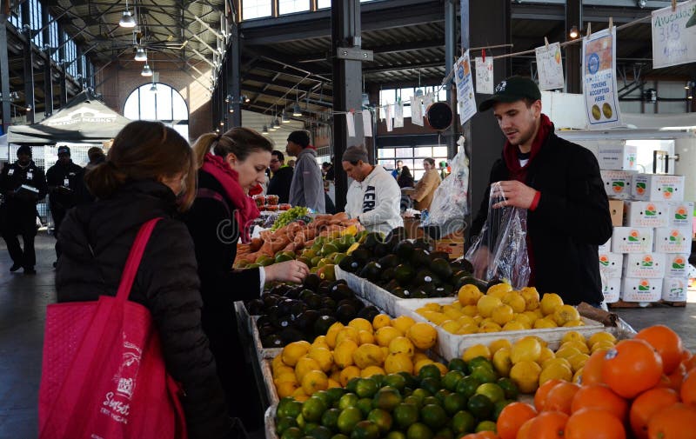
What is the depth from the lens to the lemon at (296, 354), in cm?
223.6
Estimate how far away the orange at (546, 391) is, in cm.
141.8
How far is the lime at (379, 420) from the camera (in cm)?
158.4
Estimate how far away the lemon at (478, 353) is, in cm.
193.1
